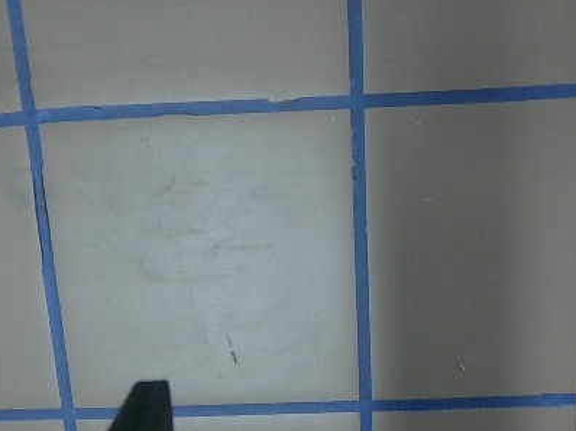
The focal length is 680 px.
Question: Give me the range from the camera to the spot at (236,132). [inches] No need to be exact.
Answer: 19 in

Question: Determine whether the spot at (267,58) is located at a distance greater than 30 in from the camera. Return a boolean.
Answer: false

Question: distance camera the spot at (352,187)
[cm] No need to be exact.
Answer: 50 cm

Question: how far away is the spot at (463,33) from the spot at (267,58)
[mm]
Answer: 139 mm

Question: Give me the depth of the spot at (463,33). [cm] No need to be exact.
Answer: 47 cm

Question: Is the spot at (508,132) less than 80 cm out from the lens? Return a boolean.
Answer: true

